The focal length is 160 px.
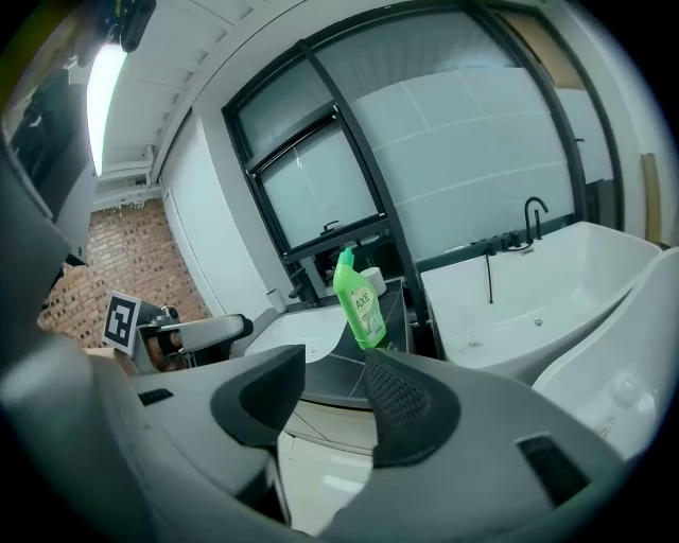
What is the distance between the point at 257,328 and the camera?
2.412 feet

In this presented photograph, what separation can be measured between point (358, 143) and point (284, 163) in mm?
592

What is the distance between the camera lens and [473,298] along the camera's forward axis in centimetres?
56.8

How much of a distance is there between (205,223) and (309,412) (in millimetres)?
1537

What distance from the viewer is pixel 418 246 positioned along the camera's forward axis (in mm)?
1038

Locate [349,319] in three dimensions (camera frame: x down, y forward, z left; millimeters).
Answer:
(112, 339, -28)

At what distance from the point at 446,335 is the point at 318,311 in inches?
20.10

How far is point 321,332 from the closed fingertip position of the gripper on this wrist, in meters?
0.439

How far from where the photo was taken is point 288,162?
3.533 feet

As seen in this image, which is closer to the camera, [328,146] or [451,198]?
[451,198]

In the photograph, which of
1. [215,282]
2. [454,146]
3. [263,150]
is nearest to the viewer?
[454,146]

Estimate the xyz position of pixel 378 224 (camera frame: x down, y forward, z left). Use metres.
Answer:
(-0.284, 0.987, -0.267)

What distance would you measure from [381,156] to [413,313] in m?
1.185

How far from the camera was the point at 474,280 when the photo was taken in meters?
0.677

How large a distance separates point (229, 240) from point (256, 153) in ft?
2.672

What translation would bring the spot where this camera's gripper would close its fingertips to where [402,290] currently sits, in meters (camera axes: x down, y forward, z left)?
(0.025, 0.445, -0.246)

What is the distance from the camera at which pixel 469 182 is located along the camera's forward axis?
771 mm

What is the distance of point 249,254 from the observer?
42.22 inches

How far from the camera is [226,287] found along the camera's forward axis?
1.344 metres

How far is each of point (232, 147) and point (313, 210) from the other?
3.189 ft

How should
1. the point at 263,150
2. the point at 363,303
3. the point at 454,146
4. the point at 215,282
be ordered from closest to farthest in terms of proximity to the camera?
1. the point at 363,303
2. the point at 454,146
3. the point at 263,150
4. the point at 215,282

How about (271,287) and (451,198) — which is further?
(271,287)

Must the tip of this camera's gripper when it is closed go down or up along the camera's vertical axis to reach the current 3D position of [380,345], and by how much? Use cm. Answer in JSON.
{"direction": "down", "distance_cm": 12.9}

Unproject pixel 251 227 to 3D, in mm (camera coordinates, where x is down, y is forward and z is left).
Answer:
(-319, 1139, 654)

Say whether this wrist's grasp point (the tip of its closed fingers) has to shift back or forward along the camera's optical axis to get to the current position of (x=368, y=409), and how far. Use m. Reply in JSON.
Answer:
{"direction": "forward", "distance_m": 0.165}

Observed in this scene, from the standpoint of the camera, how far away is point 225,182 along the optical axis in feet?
3.199
